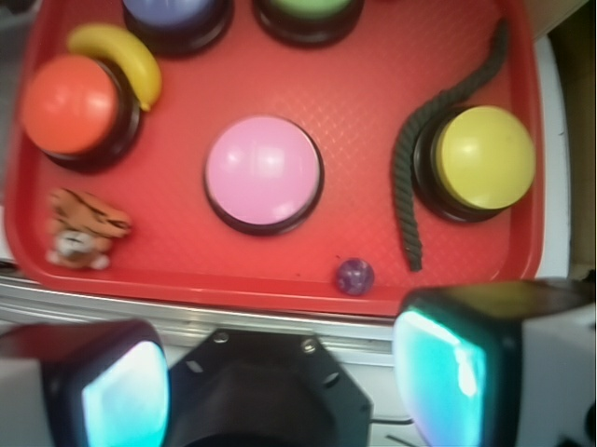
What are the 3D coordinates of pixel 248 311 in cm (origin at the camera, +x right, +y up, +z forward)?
(-2.5, -6.1, 22.3)

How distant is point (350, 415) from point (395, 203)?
15.4 cm

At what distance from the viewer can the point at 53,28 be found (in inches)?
9.25

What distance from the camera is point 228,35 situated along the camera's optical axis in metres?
0.237

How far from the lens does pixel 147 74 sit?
0.219 meters

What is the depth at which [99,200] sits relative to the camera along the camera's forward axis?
0.720ft

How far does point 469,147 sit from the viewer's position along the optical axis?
0.656 ft

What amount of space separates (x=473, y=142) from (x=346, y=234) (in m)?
0.106

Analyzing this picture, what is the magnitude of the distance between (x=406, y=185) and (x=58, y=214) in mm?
243

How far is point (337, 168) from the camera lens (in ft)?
0.764

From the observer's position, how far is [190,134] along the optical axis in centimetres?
23.4

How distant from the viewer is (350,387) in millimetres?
206

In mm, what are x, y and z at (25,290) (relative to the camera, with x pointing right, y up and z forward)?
(-204, -49, 227)

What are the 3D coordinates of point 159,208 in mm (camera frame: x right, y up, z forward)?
(-94, 15, 232)

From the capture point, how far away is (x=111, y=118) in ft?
0.682

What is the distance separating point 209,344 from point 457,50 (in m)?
0.298

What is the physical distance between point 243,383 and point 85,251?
0.143 meters

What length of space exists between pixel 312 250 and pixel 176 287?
102 millimetres
